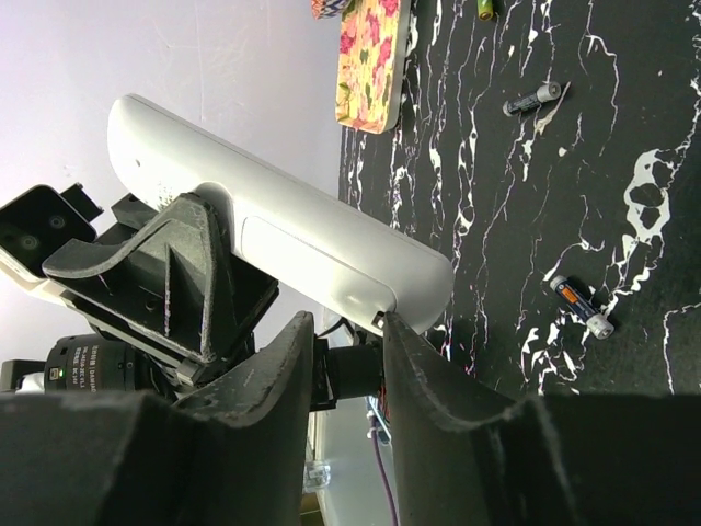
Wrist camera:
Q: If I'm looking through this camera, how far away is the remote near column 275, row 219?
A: 144 mm.
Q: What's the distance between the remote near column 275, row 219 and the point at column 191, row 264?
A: 52 mm.
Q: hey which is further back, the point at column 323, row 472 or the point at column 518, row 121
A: The point at column 323, row 472.
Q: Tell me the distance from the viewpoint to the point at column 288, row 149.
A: 697 mm.
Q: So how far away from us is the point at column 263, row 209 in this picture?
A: 144 mm.
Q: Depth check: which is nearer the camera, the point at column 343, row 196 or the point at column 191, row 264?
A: The point at column 191, row 264.
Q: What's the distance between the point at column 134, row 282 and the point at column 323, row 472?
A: 774 mm.
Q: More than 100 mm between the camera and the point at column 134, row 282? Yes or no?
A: Yes.
